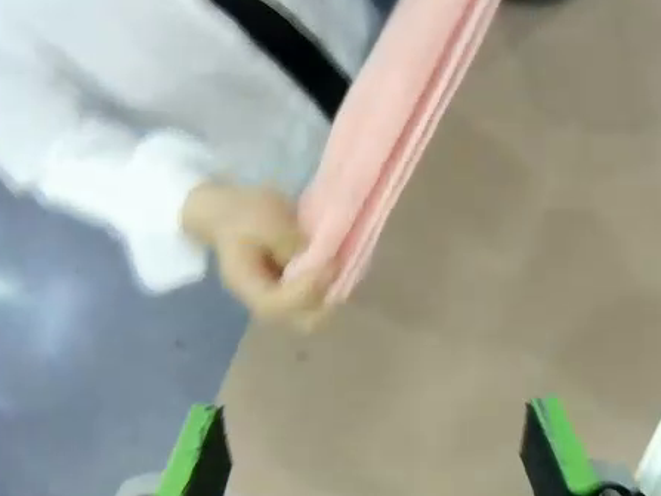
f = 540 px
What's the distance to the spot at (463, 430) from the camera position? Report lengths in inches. Around 26.5 in.
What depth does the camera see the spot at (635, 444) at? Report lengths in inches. Maybe 23.1 in.
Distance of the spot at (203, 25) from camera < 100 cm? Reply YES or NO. YES
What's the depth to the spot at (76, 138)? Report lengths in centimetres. Its depth is about 51.4 cm.
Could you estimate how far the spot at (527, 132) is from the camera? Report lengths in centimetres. About 71.4 cm from the camera.
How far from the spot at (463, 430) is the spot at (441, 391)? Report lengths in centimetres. Looks like 6.1 cm.
